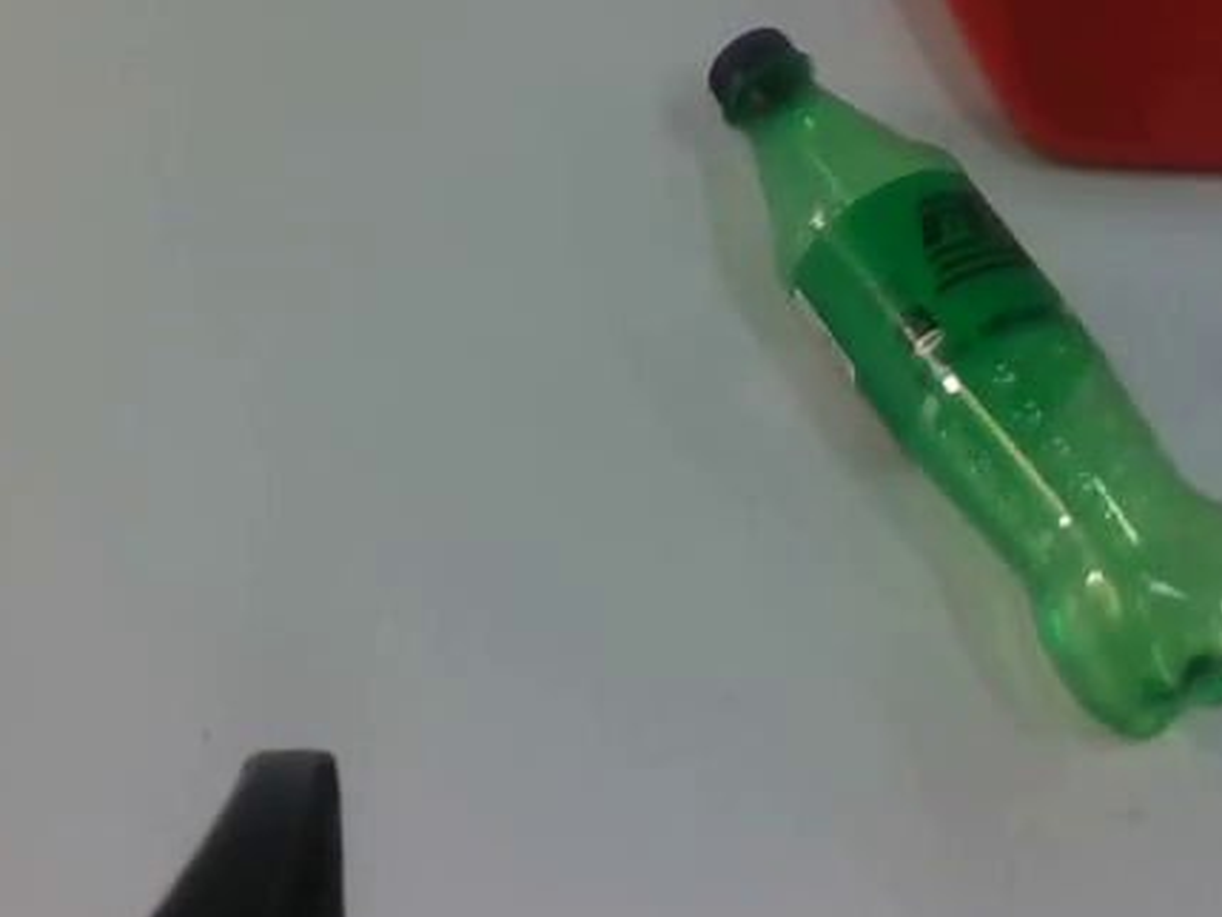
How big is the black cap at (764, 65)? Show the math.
Physical span ≈ 2.8 cm
Edge pixels: (716, 97), (792, 47)
Span in the image = √((792 − 716)² + (97 − 47)²) = 91 px
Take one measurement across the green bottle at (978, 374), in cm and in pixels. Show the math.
Physical span ≈ 5.6 cm
Edge pixels: (898, 439), (1064, 305)
Span in the image = √((1064 − 898)² + (439 − 305)²) = 213 px
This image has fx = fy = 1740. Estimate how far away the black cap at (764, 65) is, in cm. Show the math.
Distance = focal length × physical span ÷ span in the image = 1740 × 2.8 ÷ 91 = 53.5 cm
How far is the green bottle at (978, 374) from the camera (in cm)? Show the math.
Distance = focal length × physical span ÷ span in the image = 1740 × 5.6 ÷ 213 = 45.7 cm
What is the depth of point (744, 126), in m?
0.56
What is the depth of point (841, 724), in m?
0.47
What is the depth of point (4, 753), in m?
0.46
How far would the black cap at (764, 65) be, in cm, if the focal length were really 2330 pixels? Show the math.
Distance = focal length × physical span ÷ span in the image = 2330 × 2.8 ÷ 91 = 71.7 cm
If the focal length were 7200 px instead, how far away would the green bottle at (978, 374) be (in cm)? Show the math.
Distance = focal length × physical span ÷ span in the image = 7200 × 5.6 ÷ 213 = 189.3 cm
